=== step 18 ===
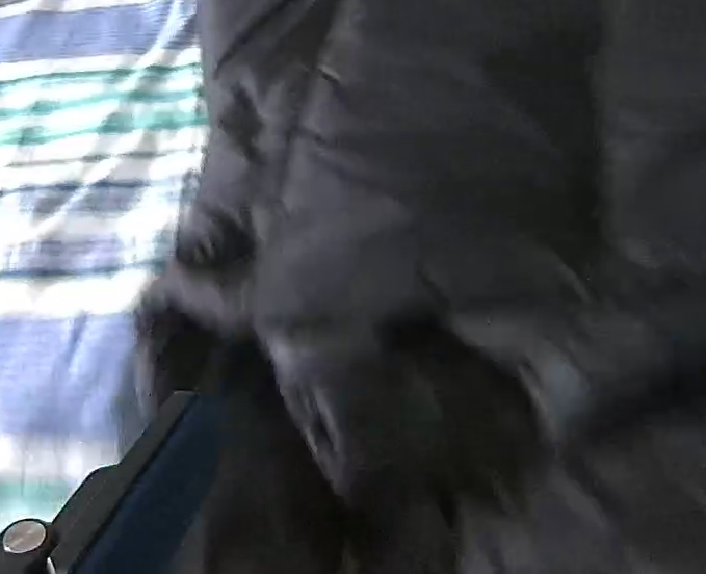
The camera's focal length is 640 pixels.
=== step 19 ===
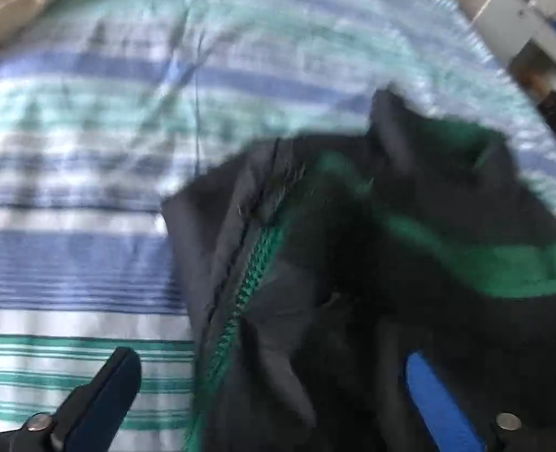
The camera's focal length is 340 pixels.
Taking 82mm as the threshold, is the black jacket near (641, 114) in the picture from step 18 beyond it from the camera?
Yes
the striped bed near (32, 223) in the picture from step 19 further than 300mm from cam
No
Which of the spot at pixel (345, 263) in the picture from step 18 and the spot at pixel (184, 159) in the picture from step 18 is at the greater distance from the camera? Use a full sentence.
Of the spot at pixel (345, 263) in the picture from step 18 and the spot at pixel (184, 159) in the picture from step 18, the one sitting further away is the spot at pixel (184, 159) in the picture from step 18.
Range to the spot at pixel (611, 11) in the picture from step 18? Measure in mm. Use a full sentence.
The camera sees the spot at pixel (611, 11) in the picture from step 18 at a depth of 200mm.
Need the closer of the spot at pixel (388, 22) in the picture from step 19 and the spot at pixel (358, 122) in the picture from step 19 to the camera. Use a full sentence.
Between the spot at pixel (388, 22) in the picture from step 19 and the spot at pixel (358, 122) in the picture from step 19, the lens is nearest to the spot at pixel (358, 122) in the picture from step 19.
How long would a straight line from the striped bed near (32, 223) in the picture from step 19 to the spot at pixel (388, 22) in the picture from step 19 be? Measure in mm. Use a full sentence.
The segment joining the striped bed near (32, 223) in the picture from step 19 and the spot at pixel (388, 22) in the picture from step 19 has a length of 662mm.
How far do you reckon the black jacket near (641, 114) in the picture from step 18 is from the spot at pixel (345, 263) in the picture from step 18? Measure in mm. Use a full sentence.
The distance separating the black jacket near (641, 114) in the picture from step 18 and the spot at pixel (345, 263) in the picture from step 18 is roughly 102mm.
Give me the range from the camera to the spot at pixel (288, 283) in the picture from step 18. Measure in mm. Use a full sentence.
The spot at pixel (288, 283) in the picture from step 18 has a depth from the camera of 172mm.
